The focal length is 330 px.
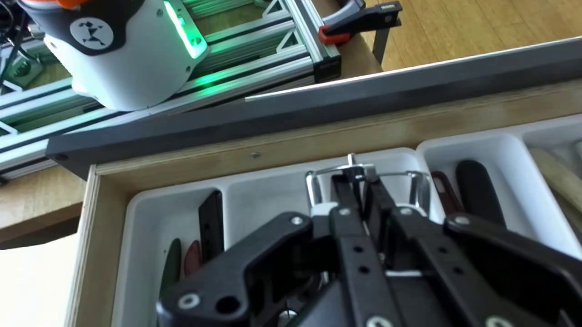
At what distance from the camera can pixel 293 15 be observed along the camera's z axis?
1.597 ft

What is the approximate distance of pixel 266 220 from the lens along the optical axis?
0.34 meters

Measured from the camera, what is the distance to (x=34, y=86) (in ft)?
1.66

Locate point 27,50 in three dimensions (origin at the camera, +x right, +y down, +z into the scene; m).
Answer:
(-0.382, -0.164, 0.481)

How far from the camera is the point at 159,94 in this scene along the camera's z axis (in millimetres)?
433

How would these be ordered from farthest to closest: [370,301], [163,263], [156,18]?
[156,18]
[163,263]
[370,301]

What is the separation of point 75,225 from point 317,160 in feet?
1.22

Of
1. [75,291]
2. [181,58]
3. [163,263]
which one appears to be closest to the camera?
[75,291]

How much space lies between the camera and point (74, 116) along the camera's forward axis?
1.532 ft

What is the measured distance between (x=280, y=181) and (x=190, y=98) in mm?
193

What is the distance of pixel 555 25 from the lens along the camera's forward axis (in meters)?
1.45

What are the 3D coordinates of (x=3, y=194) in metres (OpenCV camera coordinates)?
(-0.395, 0.041, 0.456)

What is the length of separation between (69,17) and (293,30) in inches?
10.64

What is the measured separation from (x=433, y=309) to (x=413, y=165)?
0.25m

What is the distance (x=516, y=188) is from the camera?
316 mm

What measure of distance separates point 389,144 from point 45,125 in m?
0.47

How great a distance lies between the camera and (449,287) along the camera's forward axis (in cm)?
8.1

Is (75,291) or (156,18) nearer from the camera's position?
(75,291)

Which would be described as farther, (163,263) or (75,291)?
(163,263)

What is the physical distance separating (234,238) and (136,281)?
98 millimetres

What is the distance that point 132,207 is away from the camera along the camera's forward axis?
0.33m

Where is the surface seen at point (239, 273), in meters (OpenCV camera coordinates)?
(-0.015, 0.031, 0.094)

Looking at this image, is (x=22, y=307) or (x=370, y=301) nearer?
(x=370, y=301)
